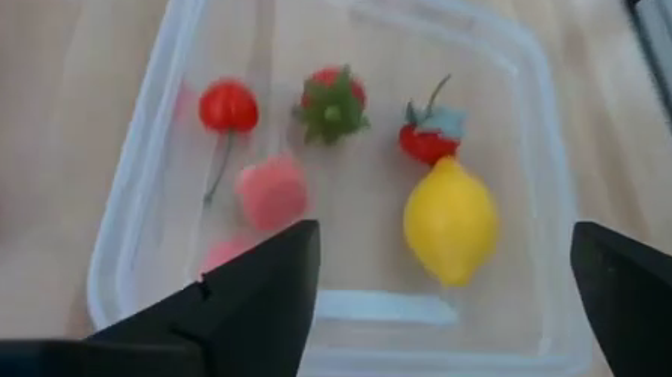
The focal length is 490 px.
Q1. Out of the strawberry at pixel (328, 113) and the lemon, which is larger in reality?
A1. lemon

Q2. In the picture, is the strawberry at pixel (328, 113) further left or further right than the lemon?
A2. left

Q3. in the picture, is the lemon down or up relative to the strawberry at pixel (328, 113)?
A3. down

